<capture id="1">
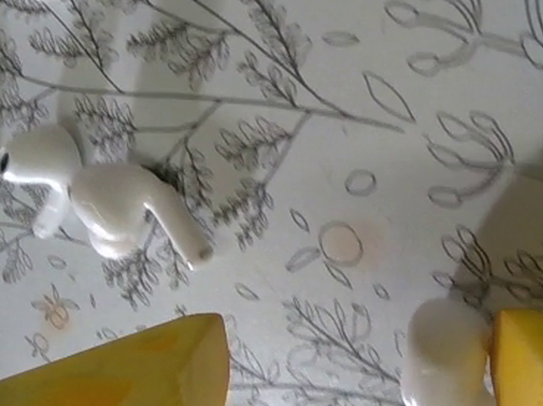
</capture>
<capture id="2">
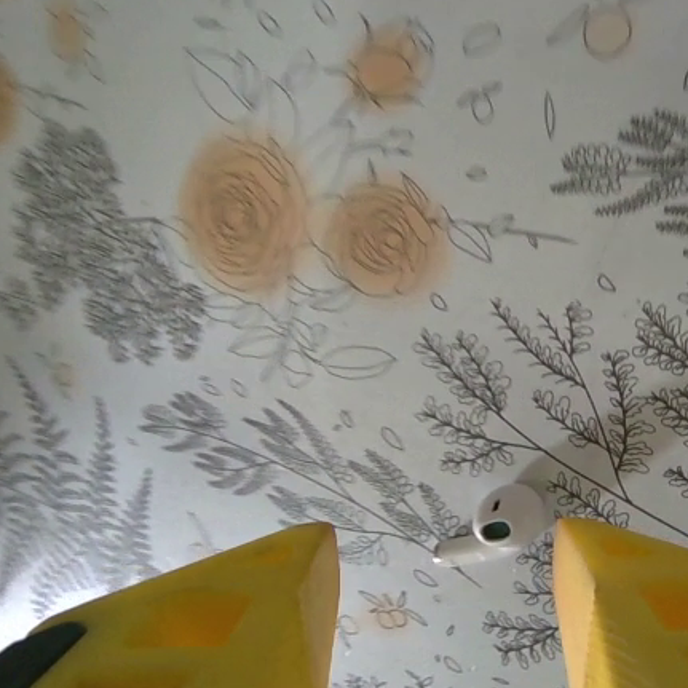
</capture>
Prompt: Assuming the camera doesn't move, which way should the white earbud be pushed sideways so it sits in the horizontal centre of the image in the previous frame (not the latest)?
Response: Left.

